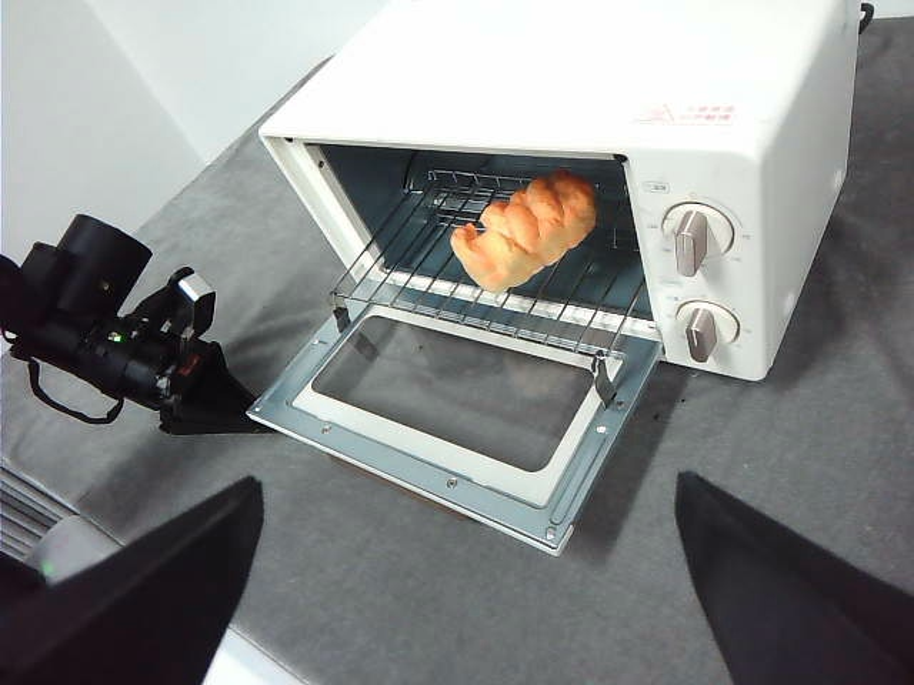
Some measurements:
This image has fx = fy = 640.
### The bread near (547, 217): still ahead of the fingertips after they advance 50 centimetres in the direction they face? Return a boolean.
false

### Which direction, left or right, aligns the end effector with the oven?
right

### Report the depth value at the rack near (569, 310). In cm, please.
47.5 centimetres

### Do I correct left or right to get aligned with the bread near (547, 217)?
right

### pointing line of jaws within 4.4 centimetres of the rack
Return a boolean.
false

### Estimate the camera's range to the oven. In cm, please.
51.0 centimetres

